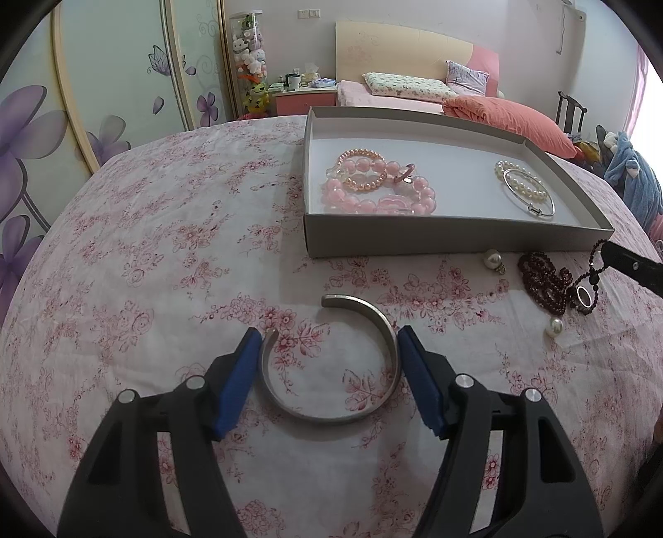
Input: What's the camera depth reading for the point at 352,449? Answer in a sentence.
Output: The depth is 89 mm.
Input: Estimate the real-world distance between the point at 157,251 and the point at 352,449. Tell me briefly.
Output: Around 181 mm.
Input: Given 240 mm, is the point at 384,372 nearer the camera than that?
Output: Yes
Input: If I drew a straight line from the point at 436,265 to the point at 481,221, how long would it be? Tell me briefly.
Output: Best guess: 40 mm.
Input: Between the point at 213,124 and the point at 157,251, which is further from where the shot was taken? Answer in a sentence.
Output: The point at 213,124 is farther.
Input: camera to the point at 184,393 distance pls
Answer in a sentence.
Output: I'd estimate 61 mm.
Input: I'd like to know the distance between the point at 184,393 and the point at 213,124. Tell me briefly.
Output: Straight line: 1887 mm.
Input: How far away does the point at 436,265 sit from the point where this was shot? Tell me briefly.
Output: Roughly 151 mm from the viewpoint.
